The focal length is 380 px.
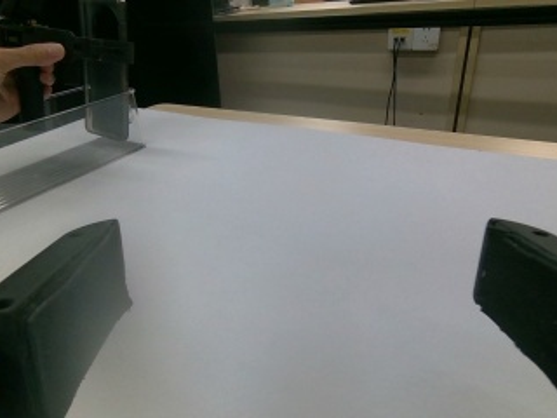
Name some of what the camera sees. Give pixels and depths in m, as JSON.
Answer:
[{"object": "rack", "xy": [9, 185], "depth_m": 0.360}, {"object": "case", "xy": [107, 82], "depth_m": 0.446}]

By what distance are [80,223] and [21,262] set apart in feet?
0.188

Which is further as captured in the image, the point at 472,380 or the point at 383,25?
the point at 383,25

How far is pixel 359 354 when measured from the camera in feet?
0.638

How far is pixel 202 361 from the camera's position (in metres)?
0.197

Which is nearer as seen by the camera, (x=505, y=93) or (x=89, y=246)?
(x=89, y=246)

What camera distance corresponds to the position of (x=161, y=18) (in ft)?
4.354

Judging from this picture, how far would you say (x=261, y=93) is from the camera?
175.6cm

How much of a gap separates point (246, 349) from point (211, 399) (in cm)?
3.2

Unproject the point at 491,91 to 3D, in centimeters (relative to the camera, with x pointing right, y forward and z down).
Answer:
(76.0, 136.8, -42.0)

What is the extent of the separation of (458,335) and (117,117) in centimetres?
41.1

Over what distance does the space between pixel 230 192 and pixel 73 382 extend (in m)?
0.295

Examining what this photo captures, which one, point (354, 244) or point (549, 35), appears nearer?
point (354, 244)

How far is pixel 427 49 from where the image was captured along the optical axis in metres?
1.355

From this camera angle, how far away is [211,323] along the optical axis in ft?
0.719

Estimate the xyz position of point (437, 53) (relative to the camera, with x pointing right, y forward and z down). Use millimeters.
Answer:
(568, 1365, -558)

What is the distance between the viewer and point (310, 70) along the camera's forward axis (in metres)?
1.599

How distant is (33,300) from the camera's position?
0.188ft
